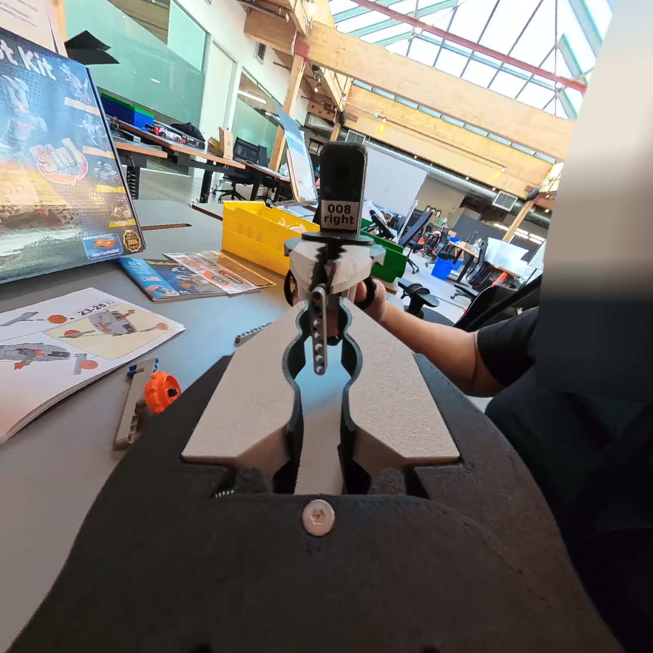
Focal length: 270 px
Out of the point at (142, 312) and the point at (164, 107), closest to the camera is the point at (142, 312).
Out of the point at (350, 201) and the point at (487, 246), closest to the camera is the point at (350, 201).
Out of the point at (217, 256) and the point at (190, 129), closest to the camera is the point at (217, 256).
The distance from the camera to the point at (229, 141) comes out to 2.90 m.
